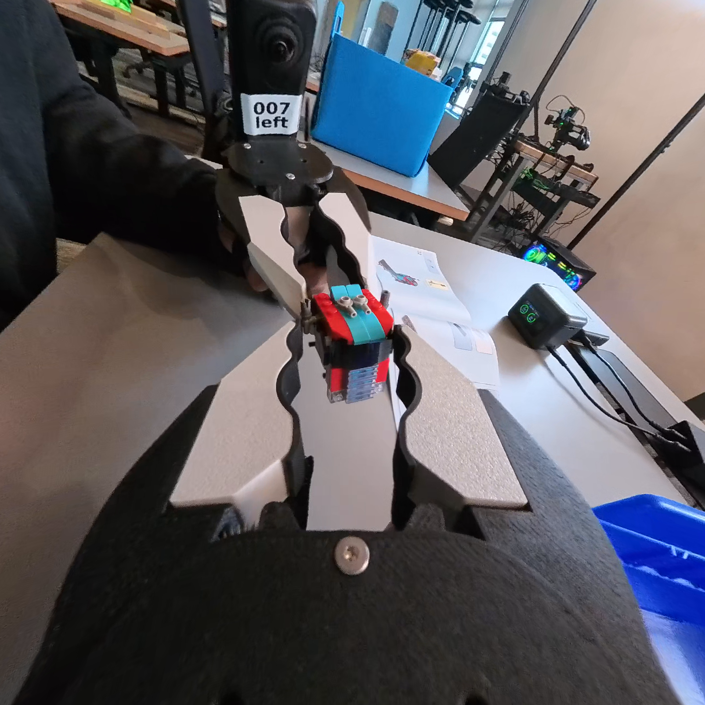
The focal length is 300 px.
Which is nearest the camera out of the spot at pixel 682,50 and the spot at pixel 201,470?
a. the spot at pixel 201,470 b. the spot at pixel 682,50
a
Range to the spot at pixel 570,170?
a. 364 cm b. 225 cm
b
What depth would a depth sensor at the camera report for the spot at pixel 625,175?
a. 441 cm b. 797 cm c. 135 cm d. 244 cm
d
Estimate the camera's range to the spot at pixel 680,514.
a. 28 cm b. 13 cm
b
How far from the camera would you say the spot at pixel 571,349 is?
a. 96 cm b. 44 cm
b
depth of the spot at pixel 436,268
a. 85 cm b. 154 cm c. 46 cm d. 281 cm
c
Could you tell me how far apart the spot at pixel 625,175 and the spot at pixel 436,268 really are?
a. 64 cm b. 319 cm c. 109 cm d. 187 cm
b
